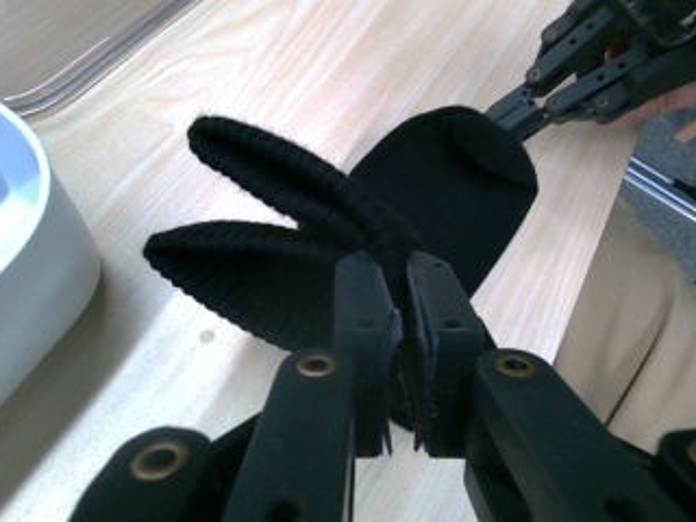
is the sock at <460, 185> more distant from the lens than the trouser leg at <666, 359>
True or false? False.
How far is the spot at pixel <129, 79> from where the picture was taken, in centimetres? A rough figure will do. 25 cm or so.
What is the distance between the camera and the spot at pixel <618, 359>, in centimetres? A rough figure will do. 34 cm or so.
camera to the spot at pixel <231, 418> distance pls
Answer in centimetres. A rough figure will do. Around 20 cm.
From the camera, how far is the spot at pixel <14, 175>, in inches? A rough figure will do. Roughly 8 in from the viewpoint.
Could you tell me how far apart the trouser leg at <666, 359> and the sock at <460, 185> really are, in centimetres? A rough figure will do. Somewhere around 22 cm.
